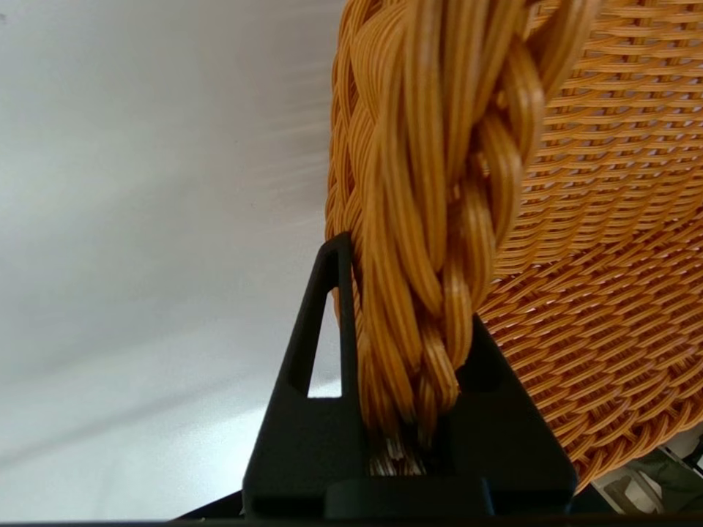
which is nearer, the spot at <160, 291> or the spot at <15, 233>
the spot at <15, 233>
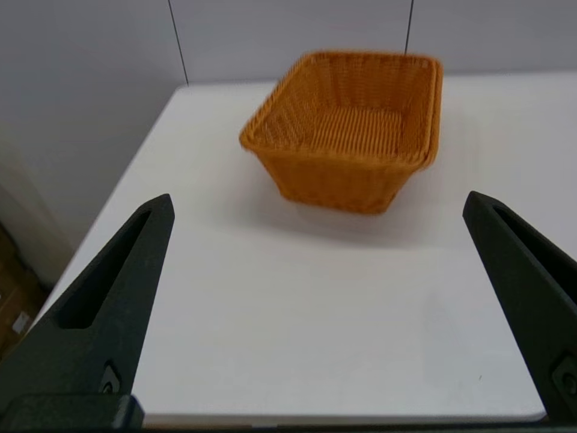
which is nearer, the spot at <442, 272> or the orange basket at <348, 128>
the spot at <442, 272>
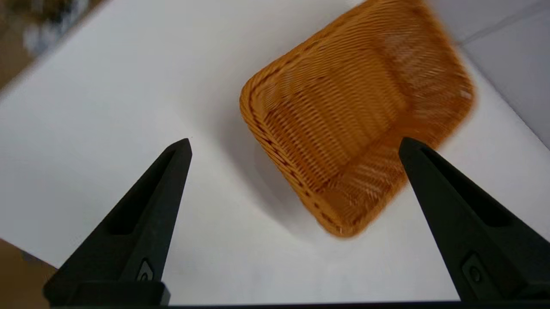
which is nearer, the orange basket at <356, 107> or the spot at <103, 216>
the spot at <103, 216>
